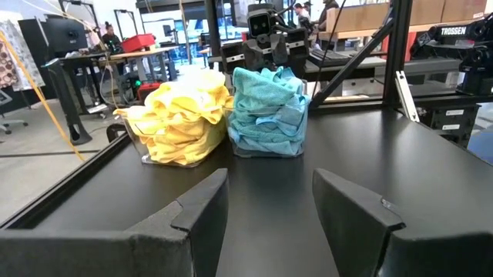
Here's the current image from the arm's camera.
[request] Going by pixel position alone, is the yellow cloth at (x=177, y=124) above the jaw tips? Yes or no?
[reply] Yes.
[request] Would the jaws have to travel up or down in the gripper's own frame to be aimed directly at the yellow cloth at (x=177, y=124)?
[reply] Shift down.
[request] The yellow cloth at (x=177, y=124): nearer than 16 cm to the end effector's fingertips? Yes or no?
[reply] No.
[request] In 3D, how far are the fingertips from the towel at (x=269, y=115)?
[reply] I'd put it at 0.35 m.
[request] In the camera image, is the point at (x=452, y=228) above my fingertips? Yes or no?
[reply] No.
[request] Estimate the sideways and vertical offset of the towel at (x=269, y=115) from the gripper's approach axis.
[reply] You'd move 0.03 m to the right and 0.05 m down.
